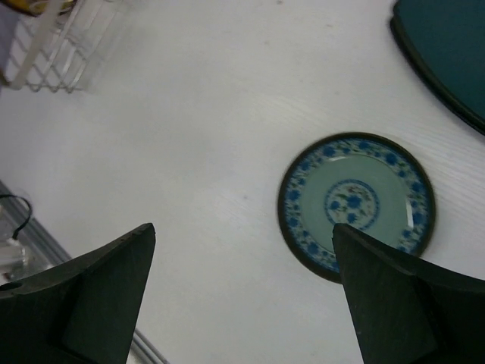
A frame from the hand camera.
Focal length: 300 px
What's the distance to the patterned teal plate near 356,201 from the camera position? About 30.0 cm from the camera.
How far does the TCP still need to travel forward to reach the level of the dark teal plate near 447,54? About 16.5 cm, forward only.
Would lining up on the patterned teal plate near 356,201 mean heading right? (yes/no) Yes.
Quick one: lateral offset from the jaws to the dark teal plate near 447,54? Close to 17.4 cm right.
